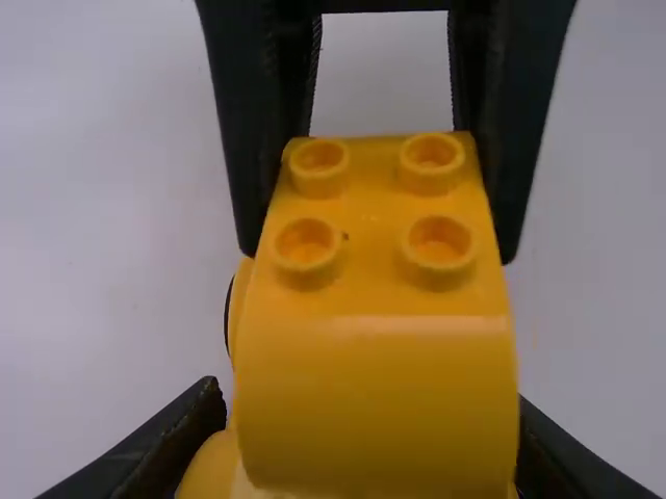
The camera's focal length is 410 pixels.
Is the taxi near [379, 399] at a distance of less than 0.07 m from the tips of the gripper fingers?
yep
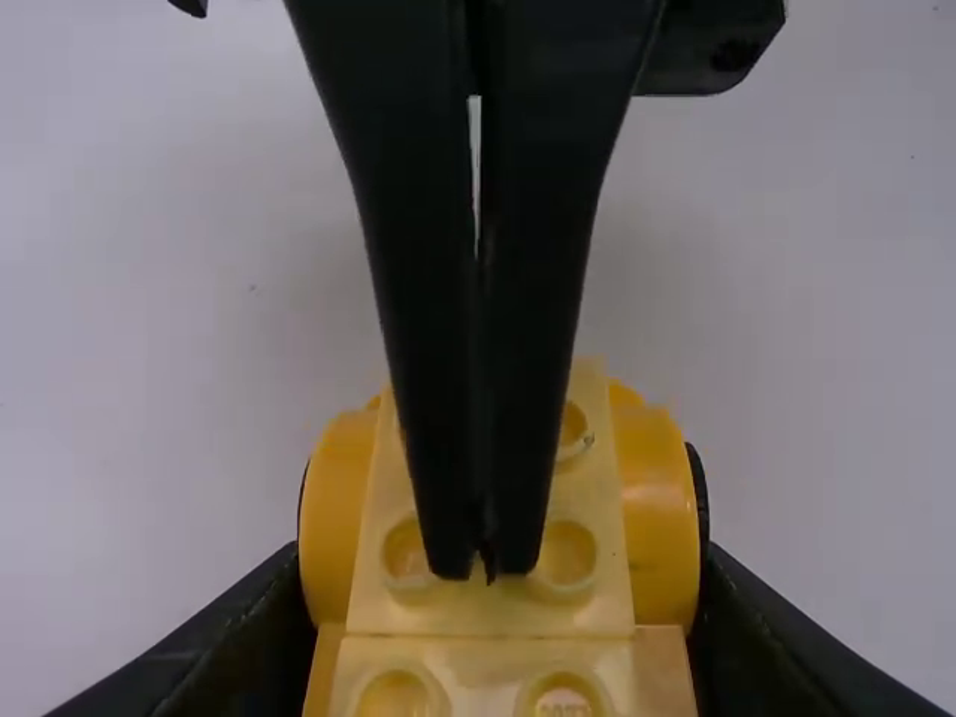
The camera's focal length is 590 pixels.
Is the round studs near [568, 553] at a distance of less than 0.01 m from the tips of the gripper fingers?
nope
